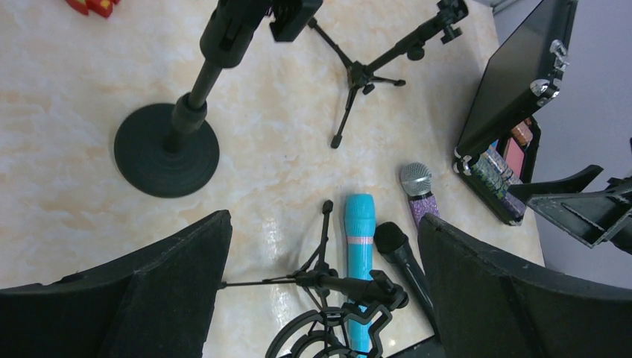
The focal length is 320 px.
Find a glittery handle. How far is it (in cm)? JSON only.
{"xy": [424, 205], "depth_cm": 52.9}
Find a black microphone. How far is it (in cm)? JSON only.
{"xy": [389, 239], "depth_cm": 47.5}
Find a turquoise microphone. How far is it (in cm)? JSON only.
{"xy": [361, 205], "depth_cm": 45.6}
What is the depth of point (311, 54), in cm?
50.4
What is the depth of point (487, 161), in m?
0.631
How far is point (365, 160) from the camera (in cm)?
52.7
